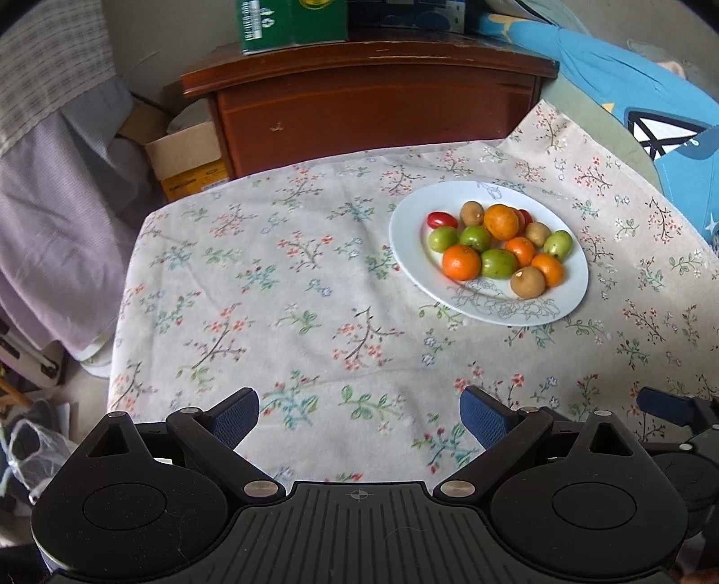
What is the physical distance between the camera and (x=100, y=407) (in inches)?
21.21

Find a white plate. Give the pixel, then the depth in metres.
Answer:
(571, 296), 0.258 metres

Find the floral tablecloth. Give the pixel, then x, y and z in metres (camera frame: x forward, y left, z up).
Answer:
[269,292], at (0.286, 0.080, 0.016)

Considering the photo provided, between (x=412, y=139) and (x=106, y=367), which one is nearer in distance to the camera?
(x=412, y=139)

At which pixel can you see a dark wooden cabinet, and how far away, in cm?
(369,112), 36.2 cm

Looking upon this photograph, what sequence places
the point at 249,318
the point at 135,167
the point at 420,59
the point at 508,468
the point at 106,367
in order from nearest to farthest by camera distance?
the point at 508,468 < the point at 249,318 < the point at 420,59 < the point at 135,167 < the point at 106,367

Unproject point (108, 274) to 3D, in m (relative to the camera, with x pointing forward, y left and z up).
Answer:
(0.447, 0.424, 0.061)

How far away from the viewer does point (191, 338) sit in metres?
0.258

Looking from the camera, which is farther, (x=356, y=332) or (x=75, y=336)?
(x=75, y=336)

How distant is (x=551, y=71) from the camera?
1.076ft

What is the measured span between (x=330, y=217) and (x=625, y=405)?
33.2 centimetres

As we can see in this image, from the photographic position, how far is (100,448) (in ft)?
0.214

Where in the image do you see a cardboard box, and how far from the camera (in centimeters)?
[188, 157], 44.1 centimeters

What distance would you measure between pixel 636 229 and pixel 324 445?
1.340 ft

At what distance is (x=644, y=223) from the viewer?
0.920 ft

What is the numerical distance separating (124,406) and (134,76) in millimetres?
723

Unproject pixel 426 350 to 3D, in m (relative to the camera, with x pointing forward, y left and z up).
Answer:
(0.247, -0.049, -0.029)

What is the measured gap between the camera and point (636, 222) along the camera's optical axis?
0.291 m

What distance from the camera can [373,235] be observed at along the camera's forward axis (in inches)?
12.85

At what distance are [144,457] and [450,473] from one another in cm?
18.1

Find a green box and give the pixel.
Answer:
[292,19]

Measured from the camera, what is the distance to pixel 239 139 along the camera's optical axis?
34.5 centimetres
